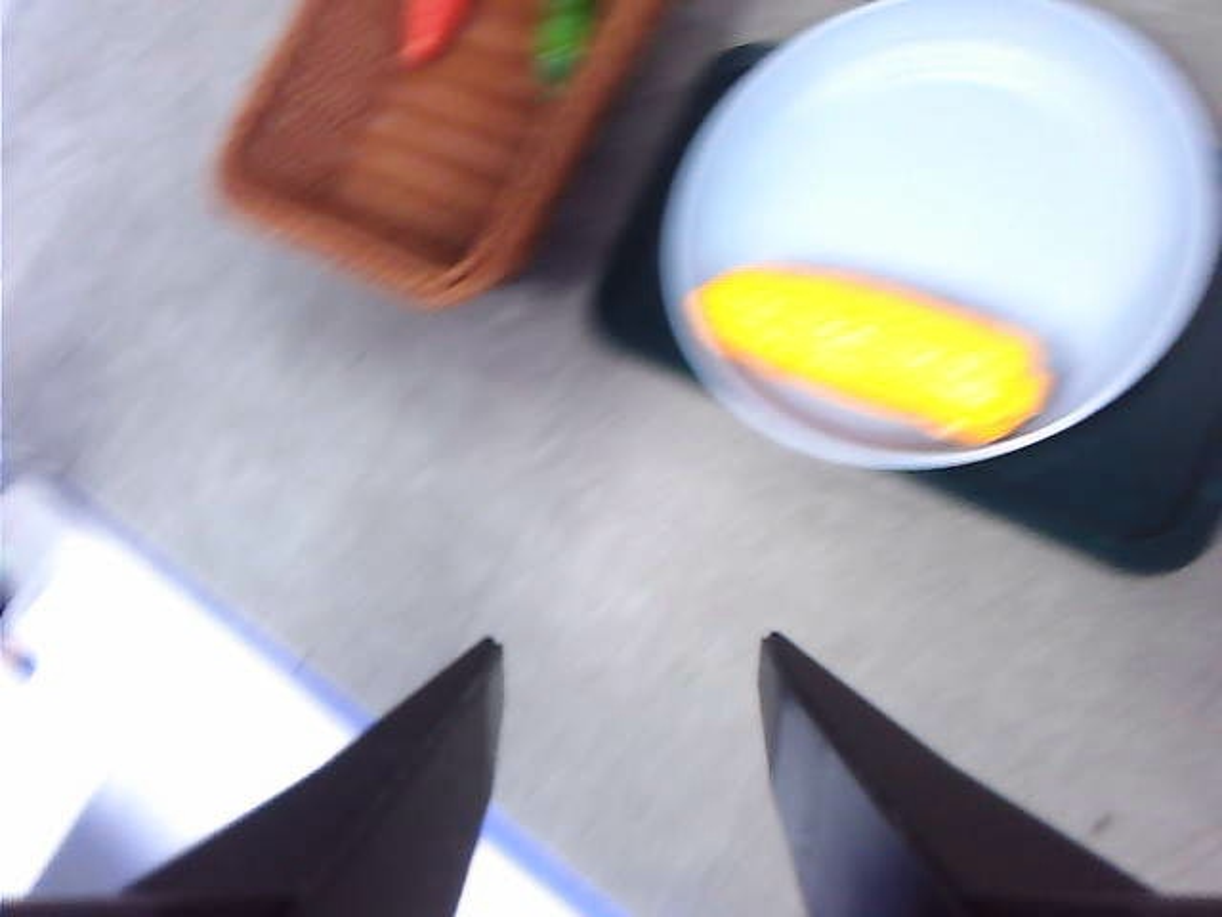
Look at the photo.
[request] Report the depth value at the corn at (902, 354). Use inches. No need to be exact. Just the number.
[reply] 12
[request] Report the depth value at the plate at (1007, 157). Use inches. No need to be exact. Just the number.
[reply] 14
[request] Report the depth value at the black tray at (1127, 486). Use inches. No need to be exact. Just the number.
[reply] 12
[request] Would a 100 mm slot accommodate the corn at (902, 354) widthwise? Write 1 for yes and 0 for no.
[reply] 1
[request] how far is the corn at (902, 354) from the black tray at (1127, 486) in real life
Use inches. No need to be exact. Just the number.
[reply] 4
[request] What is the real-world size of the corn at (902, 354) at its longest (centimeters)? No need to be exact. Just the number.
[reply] 14
